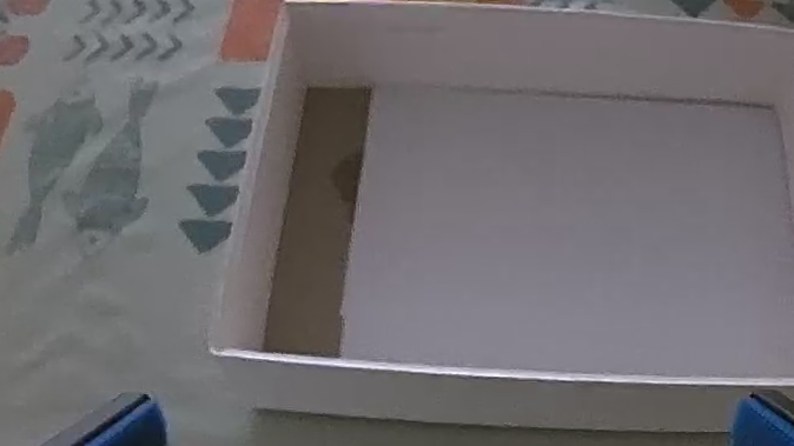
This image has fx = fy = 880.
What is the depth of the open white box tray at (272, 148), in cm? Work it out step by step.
Real size: about 18.7 cm
Edges: (536, 428), (558, 8)
Apparent size = sqrt((558 - 536)^2 + (428 - 8)^2) = 421 px
Distance from the camera = focal length * real size / apparent size = 880 * 18.7 / 421 = 39.1 cm
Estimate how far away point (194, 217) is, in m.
0.419
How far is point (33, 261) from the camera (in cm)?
40.6
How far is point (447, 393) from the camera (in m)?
0.333
